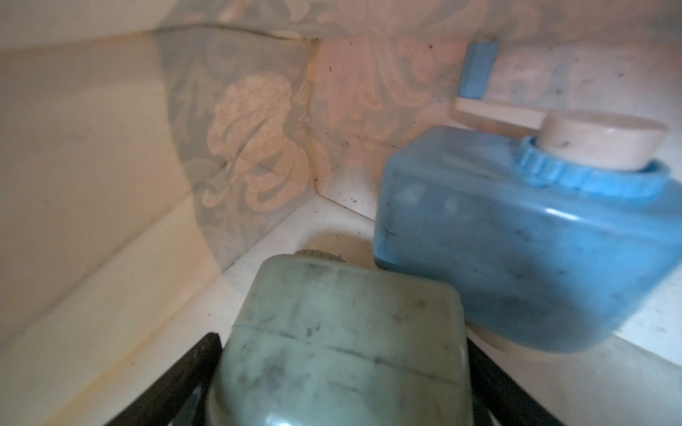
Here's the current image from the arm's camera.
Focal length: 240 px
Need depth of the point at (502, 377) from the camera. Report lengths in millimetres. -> 70 millimetres
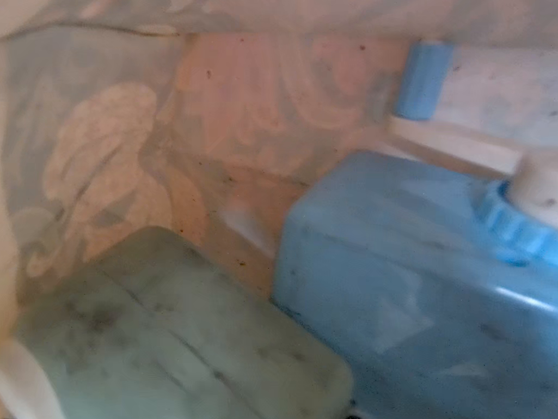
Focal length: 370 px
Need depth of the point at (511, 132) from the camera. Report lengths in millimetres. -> 131 millimetres
